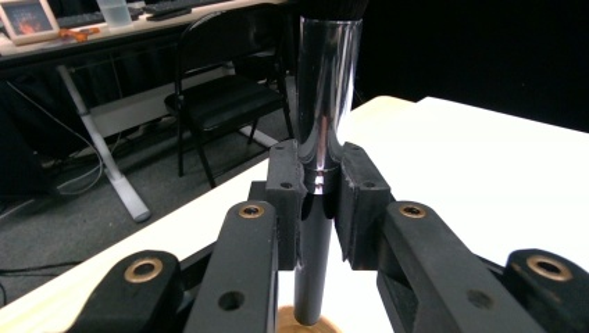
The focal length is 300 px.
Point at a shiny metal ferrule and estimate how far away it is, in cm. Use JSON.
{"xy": [329, 38], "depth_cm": 7.2}
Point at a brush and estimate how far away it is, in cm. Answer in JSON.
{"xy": [329, 17], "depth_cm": 7.1}
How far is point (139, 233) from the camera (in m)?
0.365
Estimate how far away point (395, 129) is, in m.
0.492
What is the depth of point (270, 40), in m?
1.180
